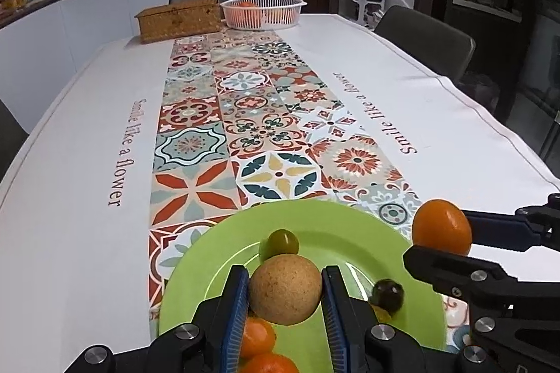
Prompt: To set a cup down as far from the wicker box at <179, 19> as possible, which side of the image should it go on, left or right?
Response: right

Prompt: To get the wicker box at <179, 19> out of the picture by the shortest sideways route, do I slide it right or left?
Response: left

